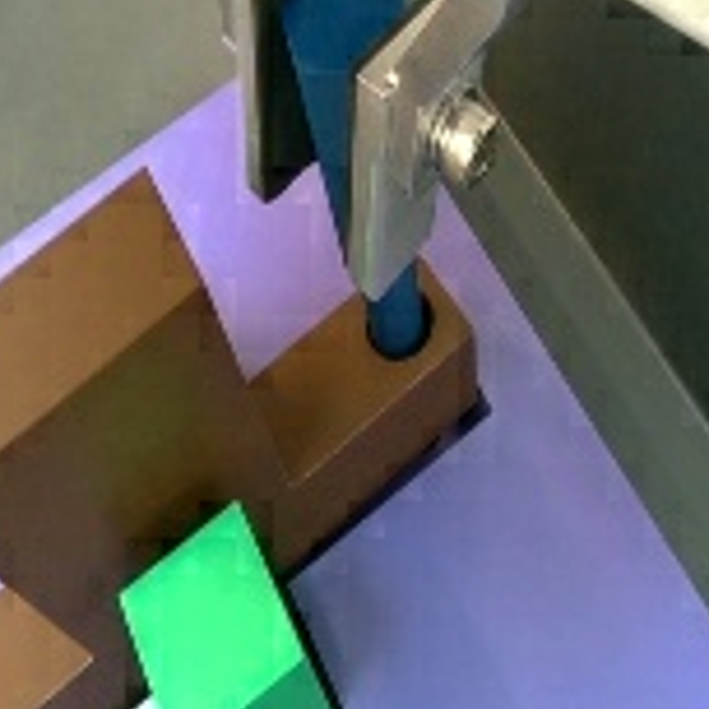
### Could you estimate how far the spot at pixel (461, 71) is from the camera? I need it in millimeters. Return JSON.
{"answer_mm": 108}

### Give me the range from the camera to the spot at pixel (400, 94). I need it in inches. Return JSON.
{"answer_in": 4.2}

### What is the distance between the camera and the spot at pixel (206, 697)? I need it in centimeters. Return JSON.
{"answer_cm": 15.2}

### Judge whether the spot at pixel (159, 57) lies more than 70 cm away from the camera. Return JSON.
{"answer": false}

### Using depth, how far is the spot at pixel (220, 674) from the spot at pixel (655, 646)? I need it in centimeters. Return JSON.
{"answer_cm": 12.4}

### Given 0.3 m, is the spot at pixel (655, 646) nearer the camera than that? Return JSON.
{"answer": true}

